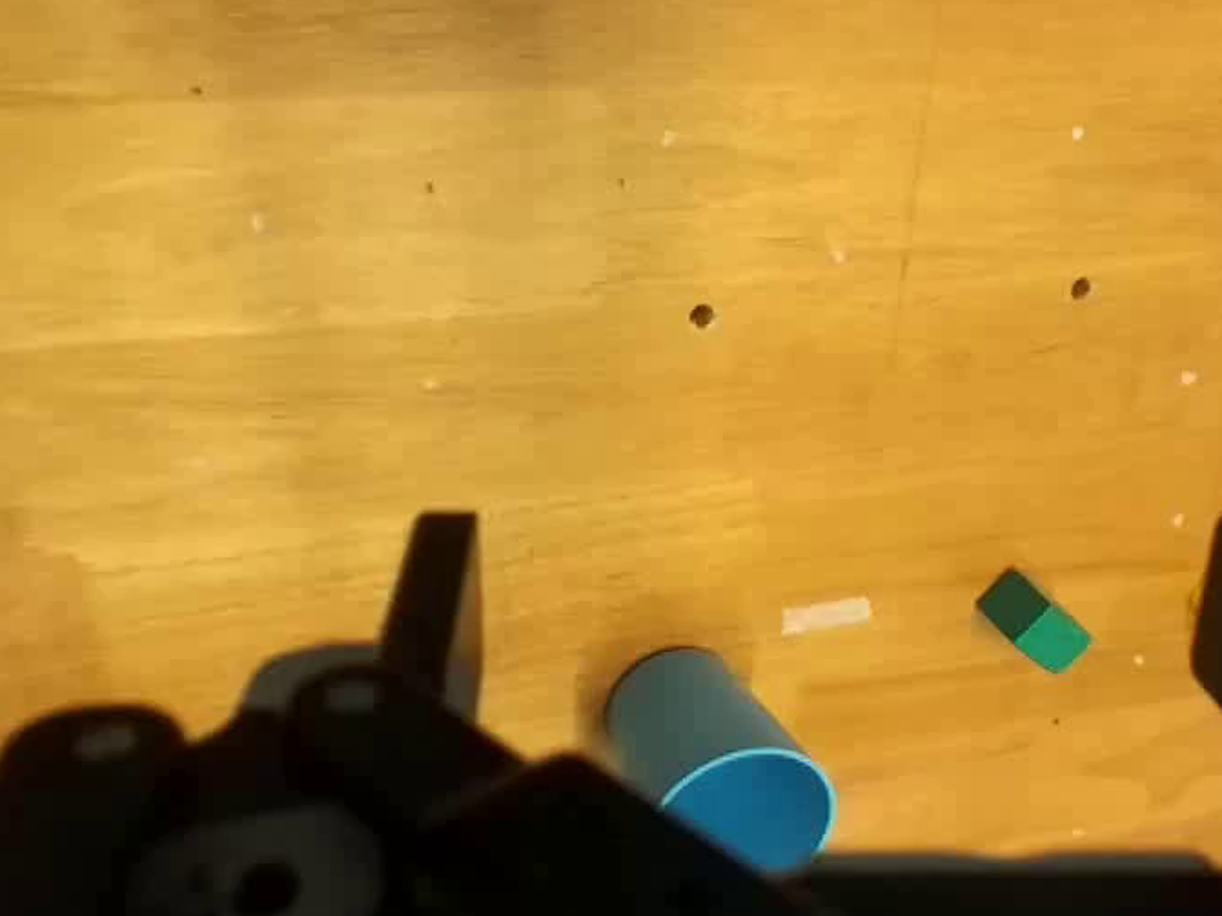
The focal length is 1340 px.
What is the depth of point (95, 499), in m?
0.459
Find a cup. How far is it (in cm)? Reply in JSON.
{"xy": [689, 718], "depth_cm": 51.2}
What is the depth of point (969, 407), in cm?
53.7
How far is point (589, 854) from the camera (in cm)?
8.8
